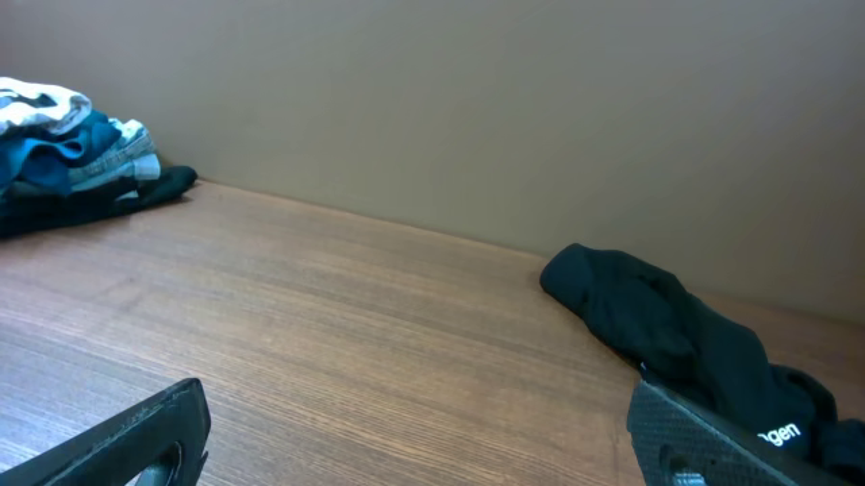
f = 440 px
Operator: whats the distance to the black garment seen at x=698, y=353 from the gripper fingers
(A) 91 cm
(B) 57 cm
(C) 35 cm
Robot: (C)
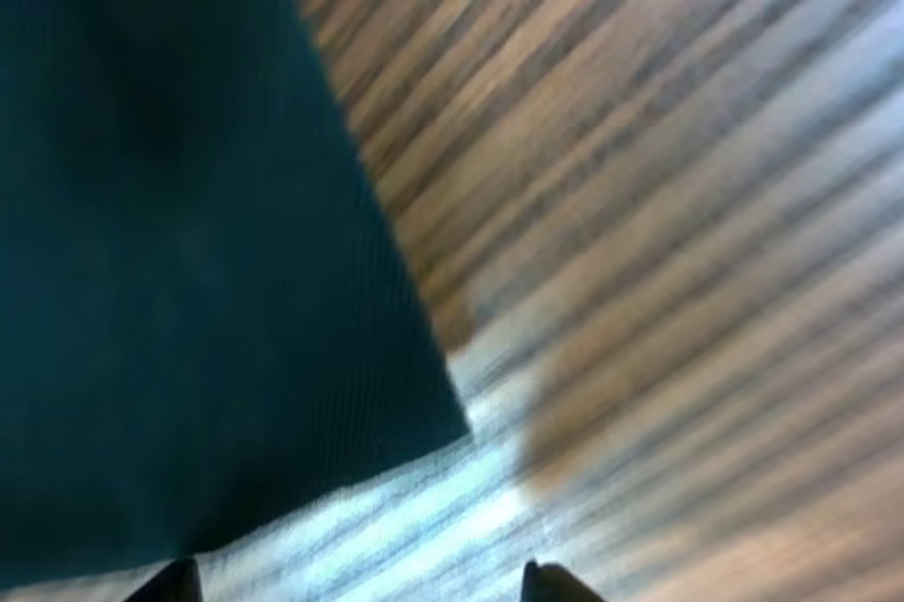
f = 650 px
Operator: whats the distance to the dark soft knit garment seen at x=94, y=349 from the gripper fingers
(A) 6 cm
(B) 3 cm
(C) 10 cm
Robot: (A)
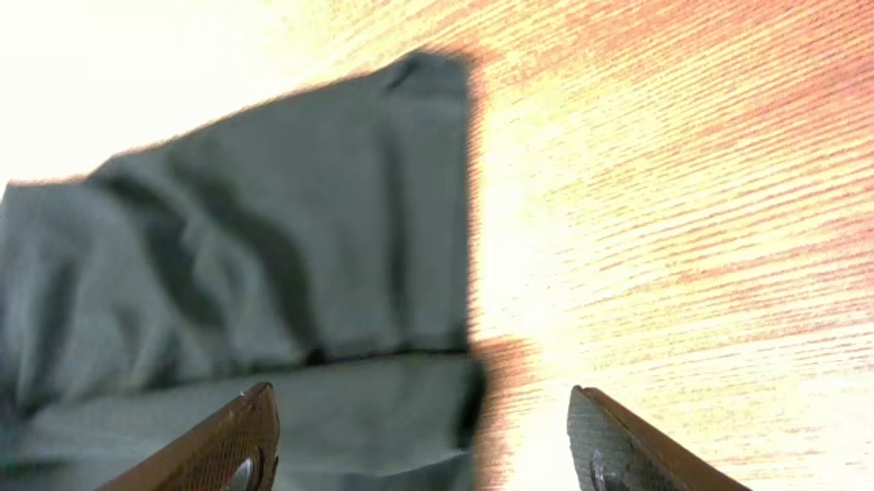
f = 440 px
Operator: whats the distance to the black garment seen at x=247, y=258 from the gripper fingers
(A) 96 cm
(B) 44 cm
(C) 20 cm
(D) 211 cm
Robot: (C)
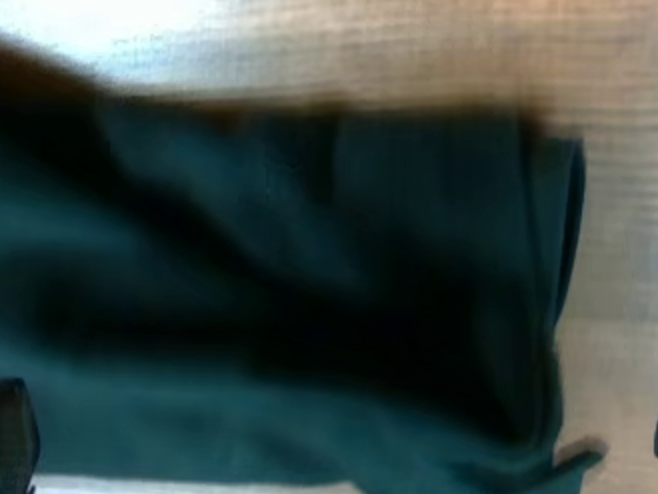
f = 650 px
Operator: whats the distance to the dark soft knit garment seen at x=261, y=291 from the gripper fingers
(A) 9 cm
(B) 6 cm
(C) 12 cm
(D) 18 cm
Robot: (A)
